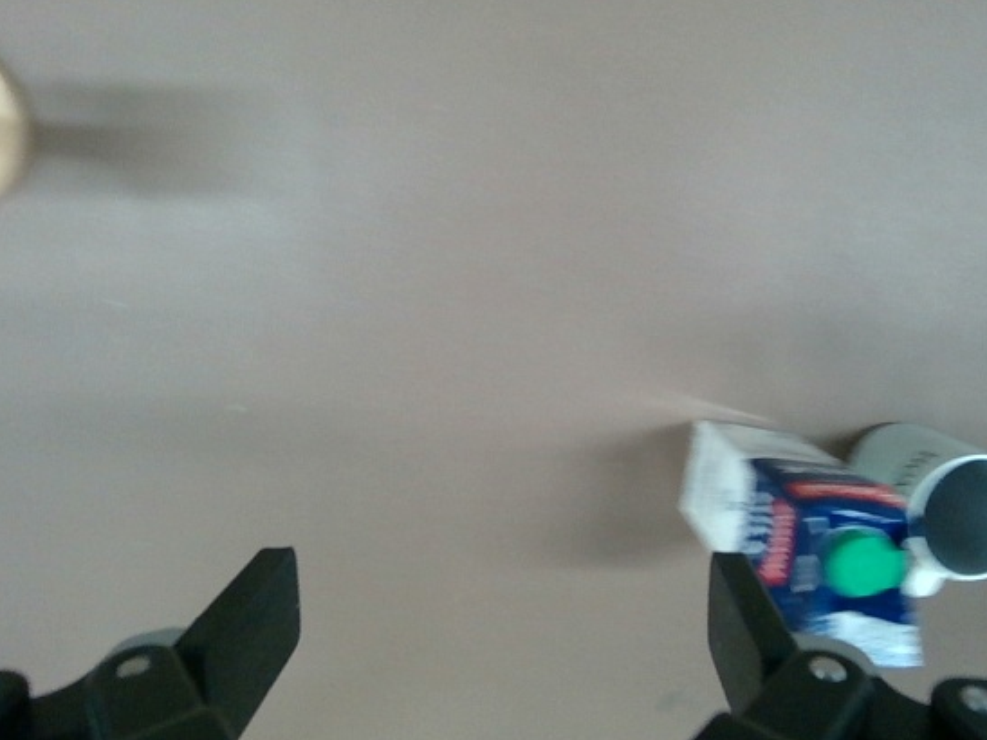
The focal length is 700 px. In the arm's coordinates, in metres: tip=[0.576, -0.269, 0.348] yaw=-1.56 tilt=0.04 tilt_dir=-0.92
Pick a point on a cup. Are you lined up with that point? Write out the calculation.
Cup: at (977, 506)
Where the gripper would land: (518, 383)
Offset right in the picture ~ 0.316 m
Offset up in the picture ~ -0.086 m
Picture right, in the arm's axes = (cos(yaw), sin(yaw)) = (cos(-1.56), sin(-1.56)) = (0.011, -1.000)
Picture up, in the arm's axes = (-sin(yaw), cos(yaw)) = (1.000, 0.011)
Move = offset right * picture right + offset up * picture up = 0.316 * (0.011, -1.000) + (-0.086) * (1.000, 0.011) = (-0.083, -0.317) m
Target = tip + move = (0.576, -0.269) + (-0.083, -0.317) = (0.493, -0.586) m
Distance to move = sqrt((-0.083)**2 + (-0.317)**2) = 0.328 m
Lined up (within 0.02 m)? 0.328 >= 0.02, so no
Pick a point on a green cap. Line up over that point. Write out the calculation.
Green cap: at (863, 564)
Where the gripper would land: (518, 383)
Offset right in the picture ~ 0.165 m
Offset up in the picture ~ -0.064 m
Picture right, in the arm's axes = (cos(yaw), sin(yaw)) = (cos(-1.56), sin(-1.56)) = (0.011, -1.000)
Picture up, in the arm's axes = (-sin(yaw), cos(yaw)) = (1.000, 0.011)
Move = offset right * picture right + offset up * picture up = 0.165 * (0.011, -1.000) + (-0.064) * (1.000, 0.011) = (-0.062, -0.166) m
Target = tip + move = (0.576, -0.269) + (-0.062, -0.166) = (0.514, -0.435) m
Distance to move = sqrt((-0.062)**2 + (-0.166)**2) = 0.177 m
Lined up before the move (within 0.02 m)? 0.177 >= 0.02, so no
